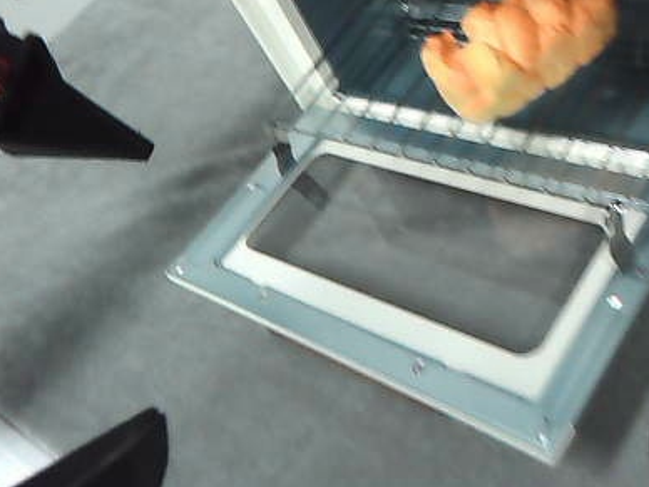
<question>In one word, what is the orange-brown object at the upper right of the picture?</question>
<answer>Bread</answer>
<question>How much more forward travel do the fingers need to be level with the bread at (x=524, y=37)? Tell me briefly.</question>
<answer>About 297mm along the axis.</answer>
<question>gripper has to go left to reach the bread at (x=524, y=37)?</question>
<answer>No</answer>
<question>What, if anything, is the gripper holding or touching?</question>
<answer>Nothing</answer>
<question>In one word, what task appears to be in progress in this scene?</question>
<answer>Baking</answer>
